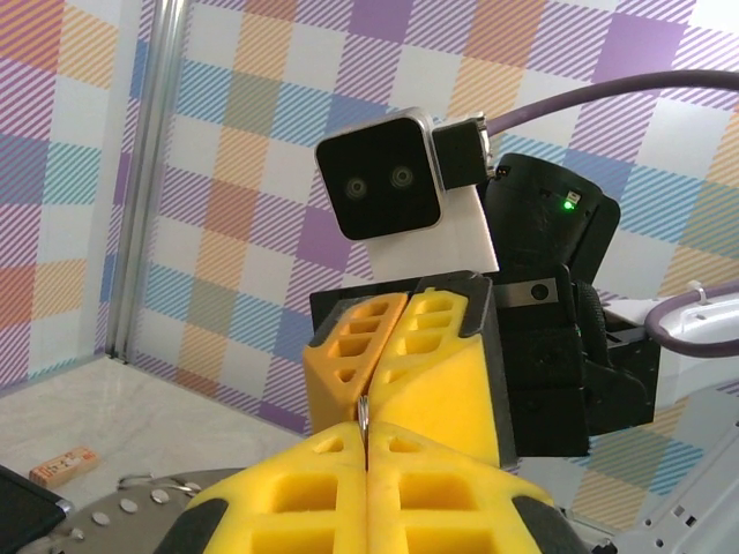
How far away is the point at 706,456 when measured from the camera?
14.48 inches

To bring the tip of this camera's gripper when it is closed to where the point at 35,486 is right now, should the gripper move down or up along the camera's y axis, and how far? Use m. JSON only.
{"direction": "down", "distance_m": 0.152}

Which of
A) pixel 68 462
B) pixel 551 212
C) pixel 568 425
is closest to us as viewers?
pixel 568 425

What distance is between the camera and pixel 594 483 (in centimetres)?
67.7

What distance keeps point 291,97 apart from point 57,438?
1.882 ft

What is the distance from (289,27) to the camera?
0.693 metres

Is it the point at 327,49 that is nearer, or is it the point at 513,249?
the point at 513,249

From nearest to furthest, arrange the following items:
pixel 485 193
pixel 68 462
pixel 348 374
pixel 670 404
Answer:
pixel 348 374, pixel 485 193, pixel 670 404, pixel 68 462

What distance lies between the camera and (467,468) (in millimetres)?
71

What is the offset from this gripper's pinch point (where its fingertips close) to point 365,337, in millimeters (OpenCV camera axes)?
(0, -19, 35)

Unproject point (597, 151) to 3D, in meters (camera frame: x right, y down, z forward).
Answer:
(0.320, -0.173, 0.614)

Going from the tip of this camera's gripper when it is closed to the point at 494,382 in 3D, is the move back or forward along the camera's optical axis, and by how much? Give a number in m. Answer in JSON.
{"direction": "forward", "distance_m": 0.026}

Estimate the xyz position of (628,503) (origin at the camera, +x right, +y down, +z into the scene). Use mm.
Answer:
(396, 336, 669)

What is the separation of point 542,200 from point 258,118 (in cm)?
61.1

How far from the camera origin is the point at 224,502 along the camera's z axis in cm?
6.3

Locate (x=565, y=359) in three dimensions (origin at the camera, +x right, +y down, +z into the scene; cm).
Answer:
(7.0, 2.8, 15.7)

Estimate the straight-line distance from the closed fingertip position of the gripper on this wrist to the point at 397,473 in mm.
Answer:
23

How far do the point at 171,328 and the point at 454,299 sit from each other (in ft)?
2.600

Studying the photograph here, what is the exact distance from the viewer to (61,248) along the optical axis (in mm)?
679

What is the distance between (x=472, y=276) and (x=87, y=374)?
2.440 feet

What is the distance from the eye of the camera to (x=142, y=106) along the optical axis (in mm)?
739

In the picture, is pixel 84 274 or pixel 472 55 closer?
pixel 472 55

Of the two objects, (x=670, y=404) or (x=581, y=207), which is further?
(x=670, y=404)

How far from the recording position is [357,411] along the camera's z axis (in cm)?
10.0

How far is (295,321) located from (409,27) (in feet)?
1.595

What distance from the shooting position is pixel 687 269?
0.609 metres

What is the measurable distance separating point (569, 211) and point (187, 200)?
700 millimetres
